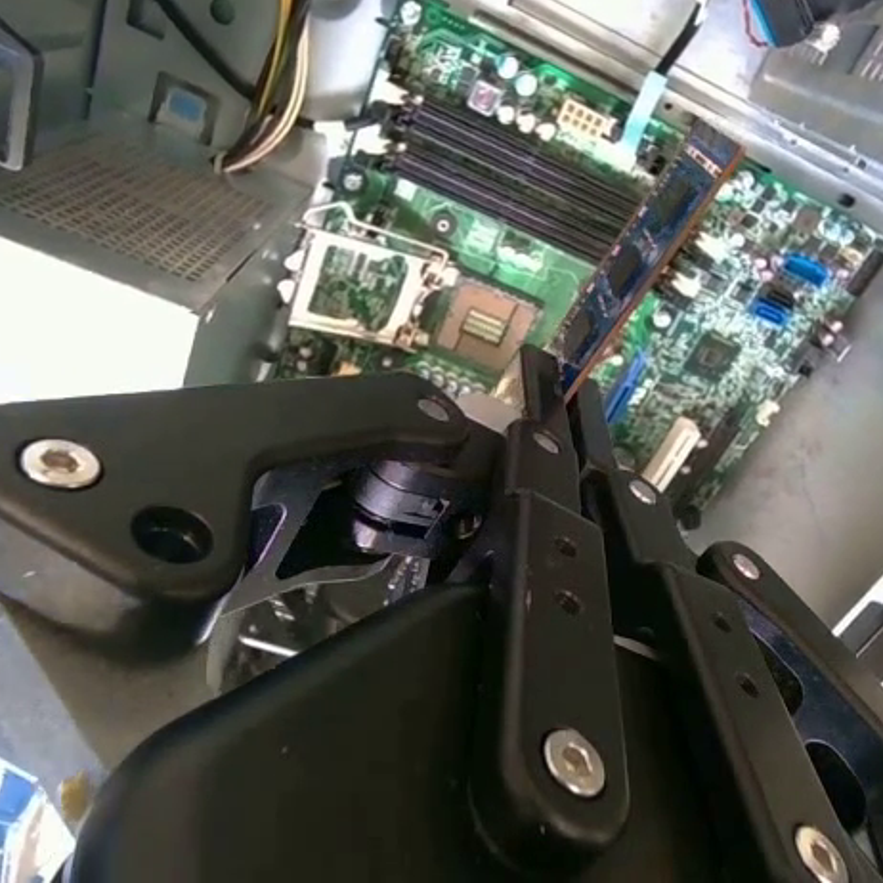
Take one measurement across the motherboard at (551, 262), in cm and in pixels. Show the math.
True size ≈ 24.3 cm
Edges: (338, 178), (814, 366)
Size in pixels = √((814 − 338)² + (366 − 178)²) = 512 px
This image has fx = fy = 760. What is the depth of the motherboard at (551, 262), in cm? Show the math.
Depth = focal length × true size ÷ size in pixels = 760 × 24.3 ÷ 512 = 36.1 cm
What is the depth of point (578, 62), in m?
0.32
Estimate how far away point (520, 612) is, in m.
0.08
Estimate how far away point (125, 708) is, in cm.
6.4
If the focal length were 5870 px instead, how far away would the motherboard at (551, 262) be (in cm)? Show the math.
Depth = focal length × true size ÷ size in pixels = 5870 × 24.3 ÷ 512 = 278.6 cm
